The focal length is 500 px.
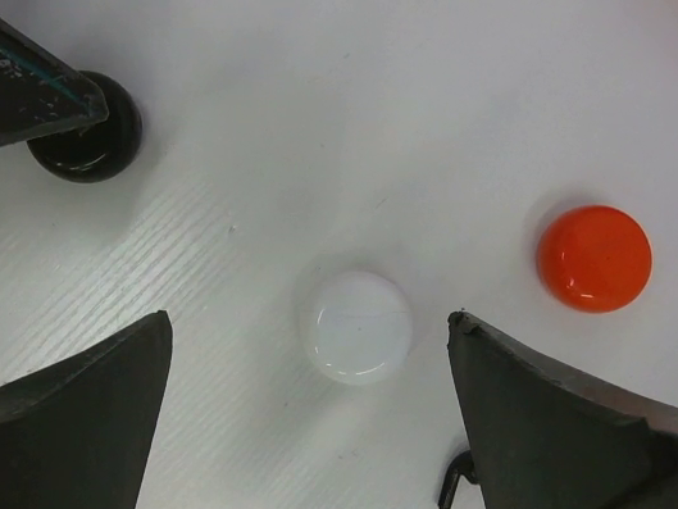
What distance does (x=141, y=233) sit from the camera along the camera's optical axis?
0.224 meters

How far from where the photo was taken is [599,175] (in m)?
0.248

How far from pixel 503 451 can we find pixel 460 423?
0.129 m

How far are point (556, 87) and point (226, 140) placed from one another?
0.162 metres

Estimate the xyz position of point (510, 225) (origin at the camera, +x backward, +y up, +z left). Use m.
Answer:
(-0.242, 0.014, -0.081)

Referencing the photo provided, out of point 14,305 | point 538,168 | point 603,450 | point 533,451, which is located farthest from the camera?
point 538,168

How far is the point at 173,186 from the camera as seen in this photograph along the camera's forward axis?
22.7cm

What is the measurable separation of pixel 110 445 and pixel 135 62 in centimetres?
18.9

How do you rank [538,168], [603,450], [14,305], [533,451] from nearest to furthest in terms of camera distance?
[603,450] < [533,451] < [14,305] < [538,168]

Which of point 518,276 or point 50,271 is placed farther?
point 518,276

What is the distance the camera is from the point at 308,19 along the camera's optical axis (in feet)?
0.789

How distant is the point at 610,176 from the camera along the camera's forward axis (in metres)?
0.249

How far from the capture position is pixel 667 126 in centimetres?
25.4

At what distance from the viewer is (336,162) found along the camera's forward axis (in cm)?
23.6

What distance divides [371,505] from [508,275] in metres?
0.124

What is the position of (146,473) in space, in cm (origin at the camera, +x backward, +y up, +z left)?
(-21.5, -9.7, 8.5)

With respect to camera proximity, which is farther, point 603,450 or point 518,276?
point 518,276

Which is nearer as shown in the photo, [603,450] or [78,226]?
[603,450]

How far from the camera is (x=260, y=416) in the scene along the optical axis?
0.730 ft

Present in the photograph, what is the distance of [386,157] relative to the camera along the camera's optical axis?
9.39 inches

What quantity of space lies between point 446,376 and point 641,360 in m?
0.095

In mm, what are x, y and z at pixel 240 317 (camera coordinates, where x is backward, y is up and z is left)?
(-225, -29, 45)

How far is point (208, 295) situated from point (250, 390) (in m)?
0.047
